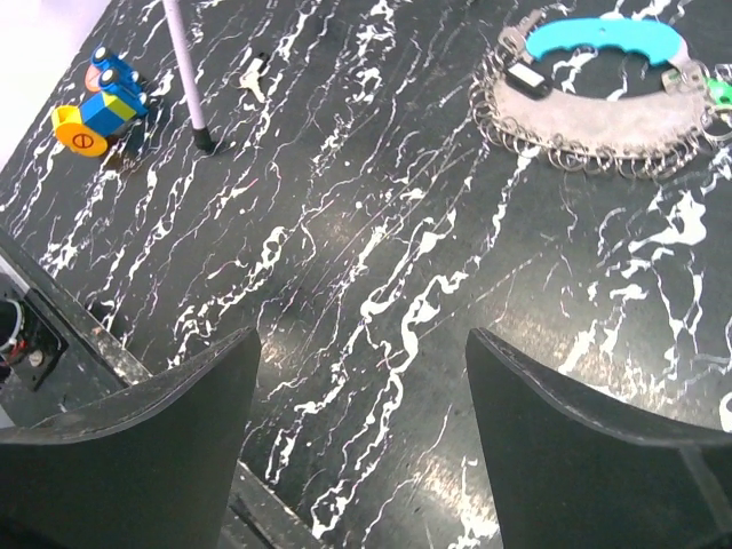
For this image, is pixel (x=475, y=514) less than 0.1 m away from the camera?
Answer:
no
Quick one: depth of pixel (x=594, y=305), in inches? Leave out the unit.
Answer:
12.8
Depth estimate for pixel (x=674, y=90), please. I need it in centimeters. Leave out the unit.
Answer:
34.2
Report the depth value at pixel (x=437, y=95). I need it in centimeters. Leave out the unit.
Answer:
42.5
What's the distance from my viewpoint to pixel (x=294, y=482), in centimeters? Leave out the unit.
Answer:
37.7
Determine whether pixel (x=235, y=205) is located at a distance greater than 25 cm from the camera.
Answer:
yes
